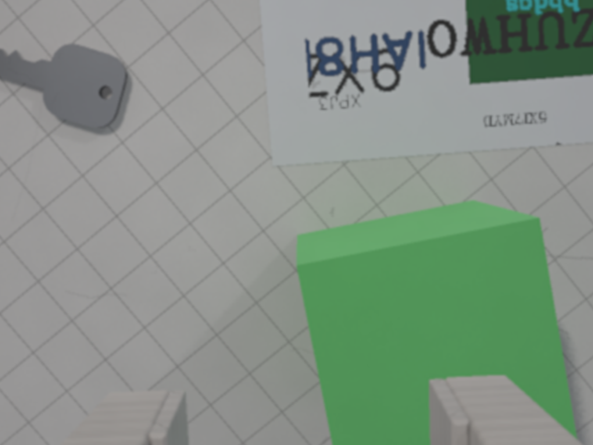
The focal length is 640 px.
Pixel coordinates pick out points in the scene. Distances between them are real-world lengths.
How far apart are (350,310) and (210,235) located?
0.07 metres

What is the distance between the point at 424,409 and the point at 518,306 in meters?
0.03

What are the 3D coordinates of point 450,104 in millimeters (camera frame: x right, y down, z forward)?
(46, -35, 192)

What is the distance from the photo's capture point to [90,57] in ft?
0.62

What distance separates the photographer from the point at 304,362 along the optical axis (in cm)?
20.1

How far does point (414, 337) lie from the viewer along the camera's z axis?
14.4 cm

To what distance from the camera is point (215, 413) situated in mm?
203

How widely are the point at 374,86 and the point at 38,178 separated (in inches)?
4.14

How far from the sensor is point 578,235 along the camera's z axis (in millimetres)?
196

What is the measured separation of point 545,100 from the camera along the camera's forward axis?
19.2 centimetres

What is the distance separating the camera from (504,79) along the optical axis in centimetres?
19.1

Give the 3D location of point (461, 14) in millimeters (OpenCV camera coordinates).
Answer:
(49, -62, 189)

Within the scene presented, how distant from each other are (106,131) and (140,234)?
0.03m

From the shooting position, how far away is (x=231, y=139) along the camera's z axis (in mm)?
194
